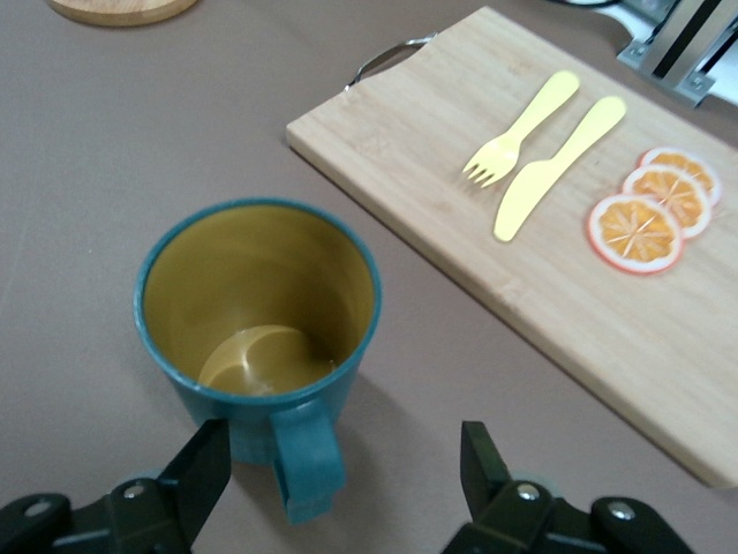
Does the handle seen at (308, 466) have to move farther from or closer to the camera to get to the cup seen at (257, 297)?
a) closer
b) farther
b
From the cup seen at (257, 297), is the gripper toward the right or left edge of the image?
a) left
b) right
b
down or up in the image to keep the gripper away from the cup seen at (257, 297)?
a) down
b) up
a
In the photo, compared with the cup seen at (257, 297), is the handle seen at (308, 466) down or up?
a) up
b) down
b
